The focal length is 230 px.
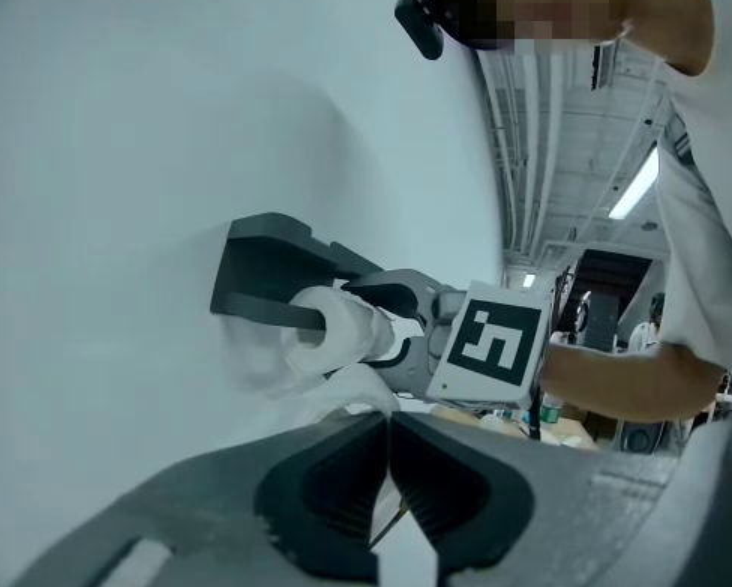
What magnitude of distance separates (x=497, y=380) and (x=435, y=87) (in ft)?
2.585

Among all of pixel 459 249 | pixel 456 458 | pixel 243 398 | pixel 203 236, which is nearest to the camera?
pixel 456 458

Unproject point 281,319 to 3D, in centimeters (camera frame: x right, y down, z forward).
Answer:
(-8.0, 2.4, 20.9)

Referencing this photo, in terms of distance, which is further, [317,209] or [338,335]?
[317,209]

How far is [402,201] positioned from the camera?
1.572 ft

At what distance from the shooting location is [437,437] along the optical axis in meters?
0.070

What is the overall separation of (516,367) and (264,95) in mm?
363

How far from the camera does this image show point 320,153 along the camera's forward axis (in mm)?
289

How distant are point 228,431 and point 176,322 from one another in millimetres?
164

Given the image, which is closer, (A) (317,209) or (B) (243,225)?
(B) (243,225)

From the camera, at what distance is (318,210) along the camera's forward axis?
0.310m

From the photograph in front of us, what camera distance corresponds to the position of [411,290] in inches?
8.94

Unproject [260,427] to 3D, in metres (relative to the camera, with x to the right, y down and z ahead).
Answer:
(-0.156, 0.195, 0.291)

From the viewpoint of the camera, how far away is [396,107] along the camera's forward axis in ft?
1.297

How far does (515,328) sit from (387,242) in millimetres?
355

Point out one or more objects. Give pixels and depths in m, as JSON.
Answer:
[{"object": "holder", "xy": [270, 276], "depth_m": 0.268}, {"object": "roll", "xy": [338, 328], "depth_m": 0.218}]

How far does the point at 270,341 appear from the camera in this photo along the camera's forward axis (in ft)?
0.954

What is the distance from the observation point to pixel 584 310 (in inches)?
84.62
